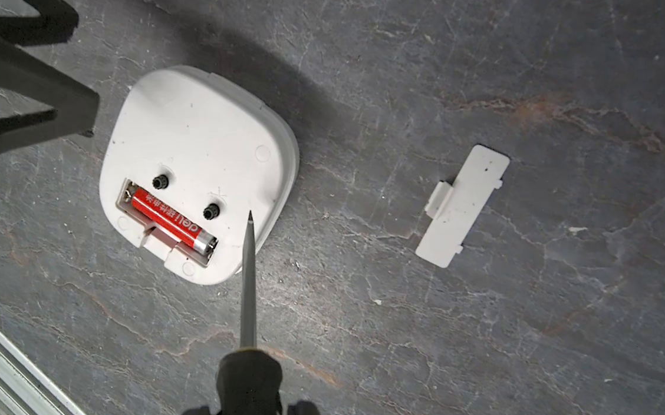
Can you measure the spot at (x=415, y=294) to the spot at (x=524, y=45)? In centimetres, please.
Estimated: 12.1 cm.
Please determine how far apart the spot at (x=157, y=221) and the spot at (x=367, y=43) are. In centimetres, please.
Looks like 13.6 cm.
Compute the depth of the spot at (x=303, y=87) in camera coordinates. In centimetres, please.
I'd estimate 20.9 cm.
The spot at (x=240, y=140) and the spot at (x=303, y=87): distance? In centimetres, please.
4.9 cm or so.
Less than 10 cm between the lens and the spot at (x=367, y=43)? Write 1 for yes and 0 for no.
0
Has the spot at (x=240, y=140) got more than 30 cm of space between it and the camera? Write 1 for yes and 0 for no.
0
Who's farther from the camera here, the spot at (x=157, y=221) or the spot at (x=88, y=186)?
The spot at (x=88, y=186) is the farther one.
What depth would a depth sensor at the camera report for the spot at (x=524, y=45)? In centimetres, please.
About 19.9 cm.
